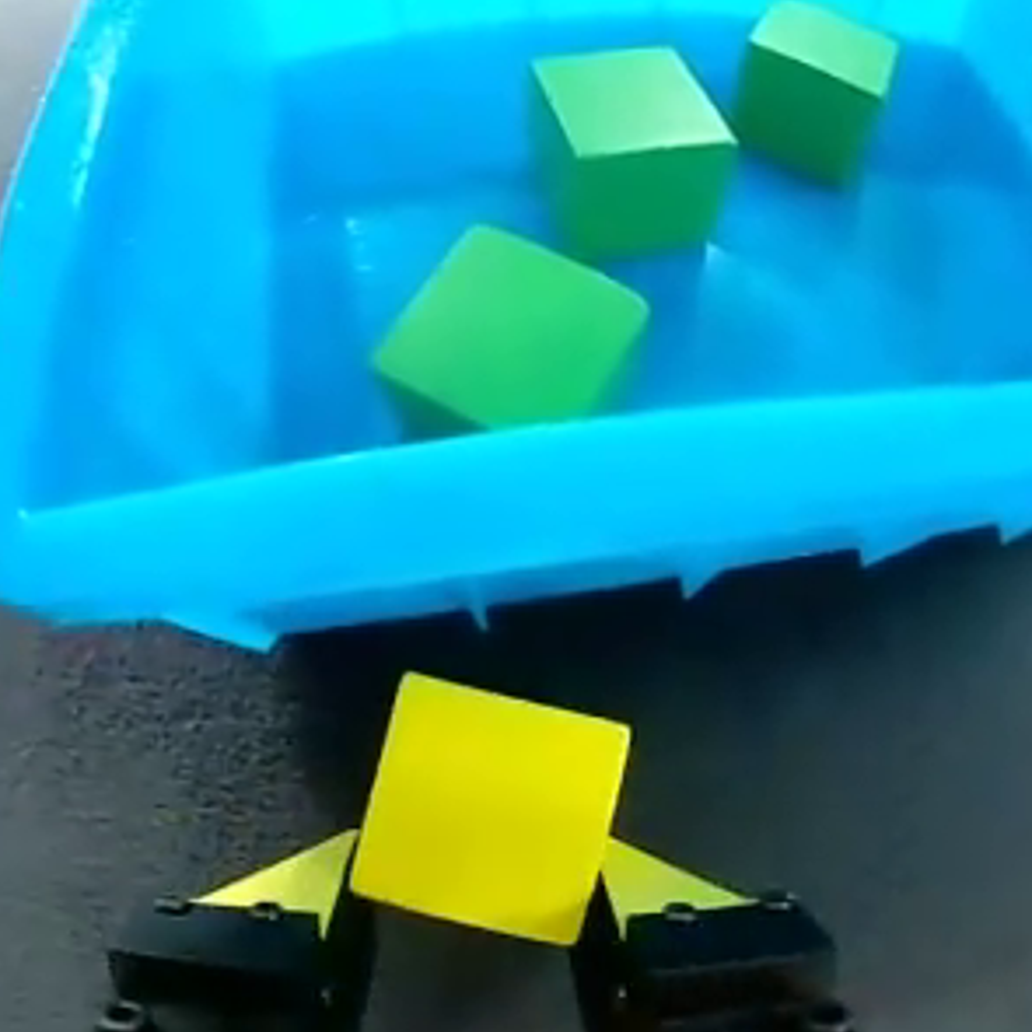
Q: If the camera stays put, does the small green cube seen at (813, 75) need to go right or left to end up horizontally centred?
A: Left.
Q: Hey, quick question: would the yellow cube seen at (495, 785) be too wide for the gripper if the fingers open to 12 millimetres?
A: Yes.
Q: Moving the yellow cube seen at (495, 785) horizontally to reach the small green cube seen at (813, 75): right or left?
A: Right.
